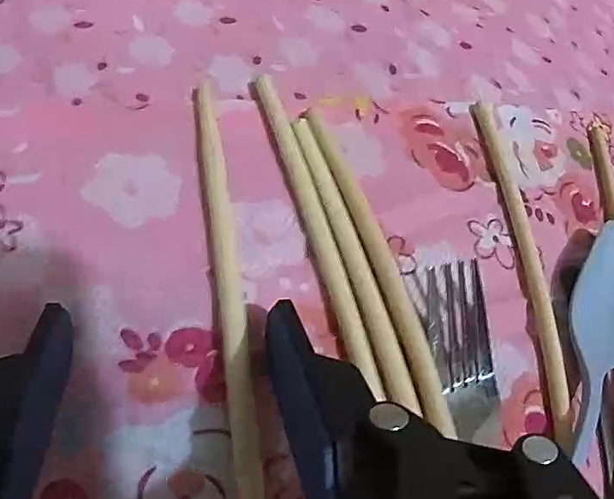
- Is the spot at x=312, y=354 nearer than 5cm to the camera or not?
(a) No (b) Yes
- a
- Is the distance from the camera to the spot at x=494, y=154 greater than the distance to the spot at x=15, y=453?
(a) No (b) Yes
- b
- Of the spot at x=214, y=294 and the spot at x=4, y=460, which has the smaller depth?
(a) the spot at x=4, y=460 (b) the spot at x=214, y=294
- a
- So which is further, the spot at x=152, y=117 or the spot at x=210, y=327?
(a) the spot at x=152, y=117 (b) the spot at x=210, y=327
- a
- Roughly how far is the spot at x=494, y=154 from the spot at x=214, y=294 in the actual scene?
(a) 16.3cm (b) 11.5cm
- b
